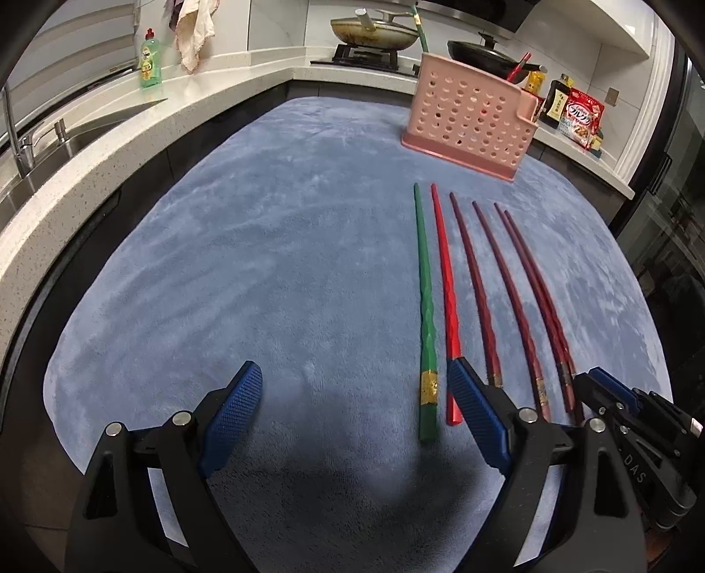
- Which of the spot at x=226, y=194 or the spot at x=396, y=113 is the shorter distance from the camera? Answer in a sentence.
- The spot at x=226, y=194 and the spot at x=396, y=113 differ in depth, and the closer of them is the spot at x=226, y=194.
- Which of the spot at x=381, y=403 or the spot at x=391, y=509 is the shorter distance from the camera? Answer in a sentence.
- The spot at x=381, y=403 and the spot at x=391, y=509 differ in depth, and the closer of them is the spot at x=391, y=509.
- Which of the spot at x=453, y=181 or the spot at x=334, y=261 is the shorter distance from the camera? Answer in a sentence.
- The spot at x=453, y=181 and the spot at x=334, y=261 differ in depth, and the closer of them is the spot at x=334, y=261.
- What's the range from the camera to the spot at x=211, y=418 (centimetres)? Answer in a sentence.
- Seen from the camera, the spot at x=211, y=418 lies at a depth of 7.2cm.
